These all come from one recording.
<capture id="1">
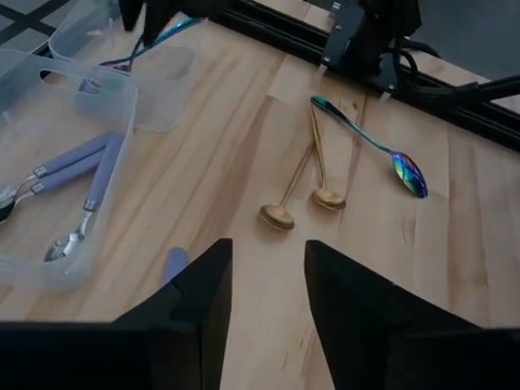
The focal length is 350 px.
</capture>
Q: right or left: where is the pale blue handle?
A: left
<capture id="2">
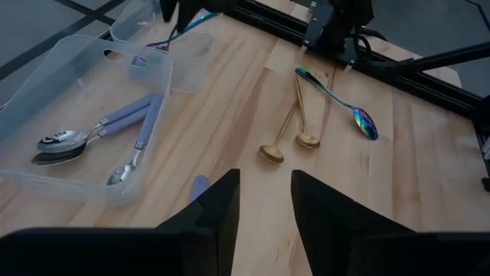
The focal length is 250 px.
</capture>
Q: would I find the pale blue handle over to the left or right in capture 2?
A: left
